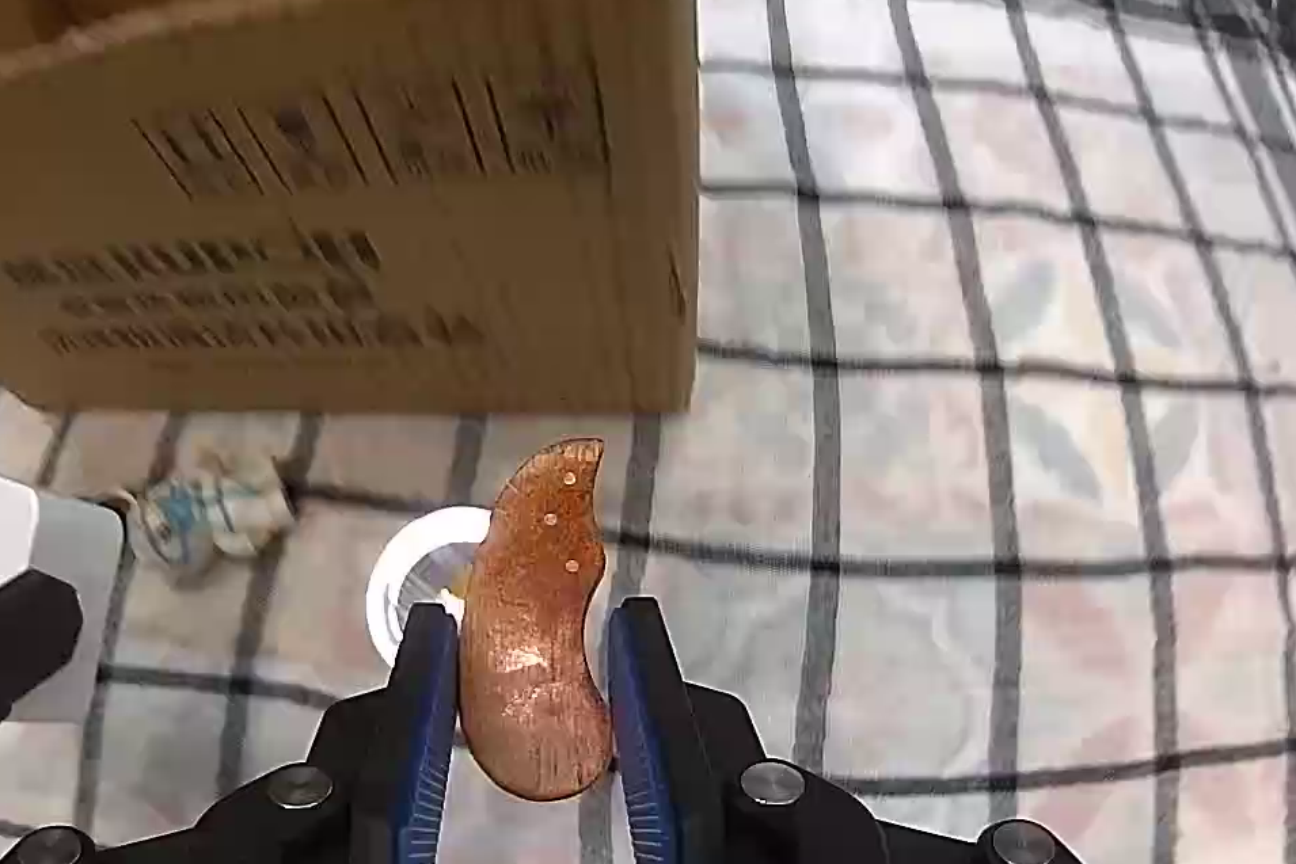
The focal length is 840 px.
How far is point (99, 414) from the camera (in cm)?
27.1
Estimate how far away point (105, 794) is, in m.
0.215
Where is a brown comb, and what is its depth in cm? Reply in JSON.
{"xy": [528, 700], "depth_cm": 11.3}
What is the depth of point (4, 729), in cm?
22.8
